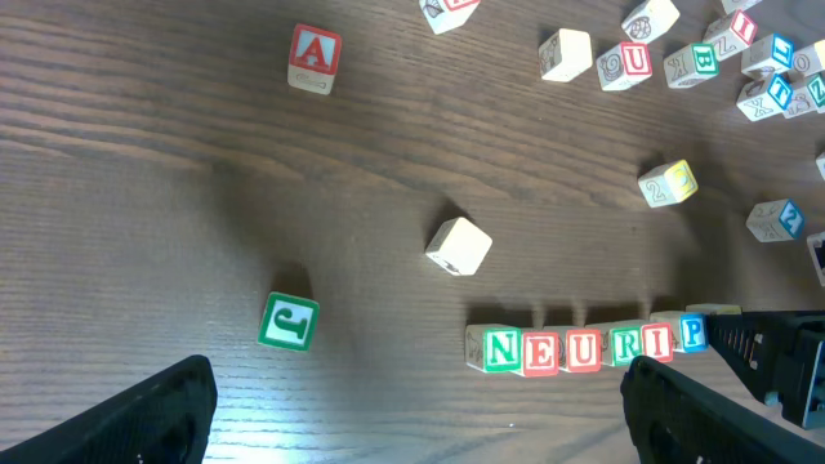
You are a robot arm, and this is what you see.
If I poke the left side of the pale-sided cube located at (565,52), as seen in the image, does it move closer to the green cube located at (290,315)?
no

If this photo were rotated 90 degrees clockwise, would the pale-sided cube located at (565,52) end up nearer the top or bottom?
bottom

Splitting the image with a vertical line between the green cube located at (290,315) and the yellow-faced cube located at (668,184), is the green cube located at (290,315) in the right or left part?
left

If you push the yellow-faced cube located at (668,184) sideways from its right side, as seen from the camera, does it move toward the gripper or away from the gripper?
toward the gripper

